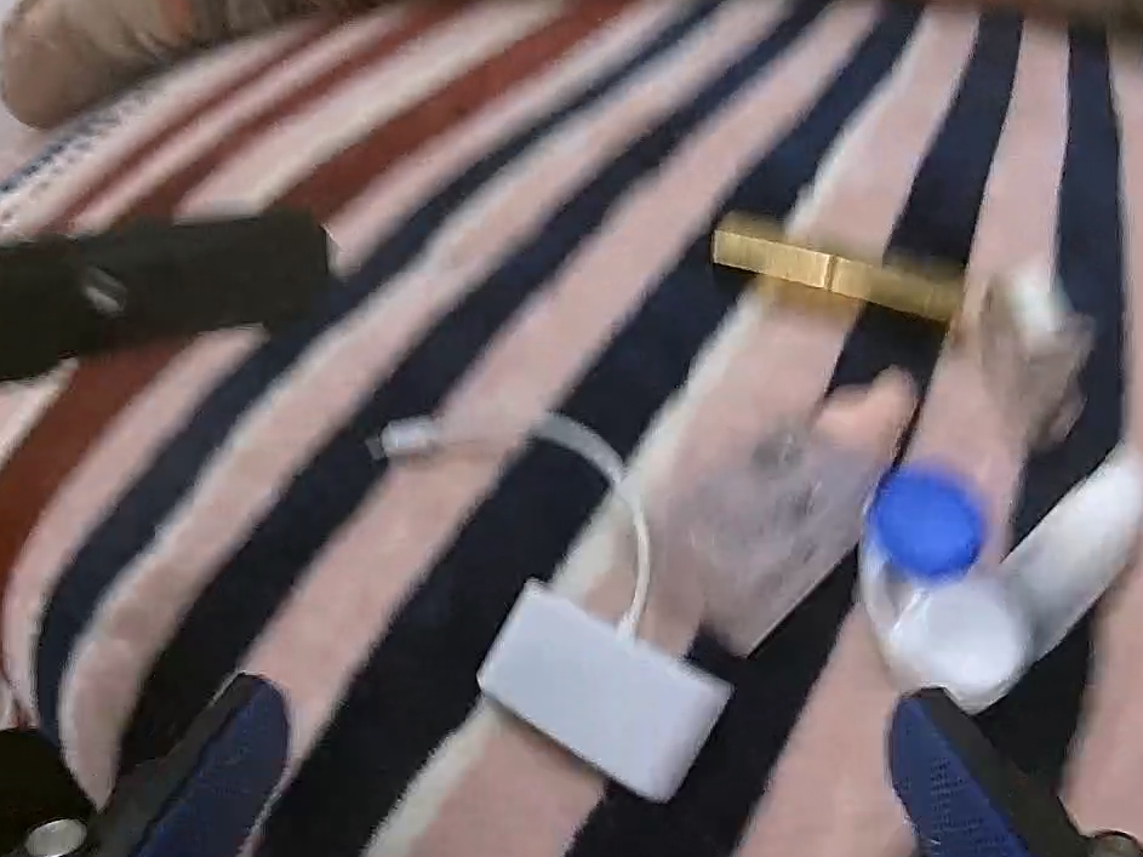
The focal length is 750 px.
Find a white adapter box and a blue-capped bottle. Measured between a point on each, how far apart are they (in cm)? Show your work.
White adapter box: at (601, 704), depth ≈ 15.3 cm
Blue-capped bottle: at (929, 550), depth ≈ 16.0 cm
Offset across the image ≈ 8.3 cm
Depth offset = 16.0 - 15.3 = 0.7 cm
Distance = √(offset across the image² + depth offset²) = √(8.3² + 0.7²) = 8.3 cm
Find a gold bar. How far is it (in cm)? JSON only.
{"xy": [838, 278], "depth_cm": 22.7}
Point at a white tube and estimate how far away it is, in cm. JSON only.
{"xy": [1086, 544], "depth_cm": 15.0}
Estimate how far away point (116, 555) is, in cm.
22.6
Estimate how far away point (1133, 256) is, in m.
0.231
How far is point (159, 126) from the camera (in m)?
0.528
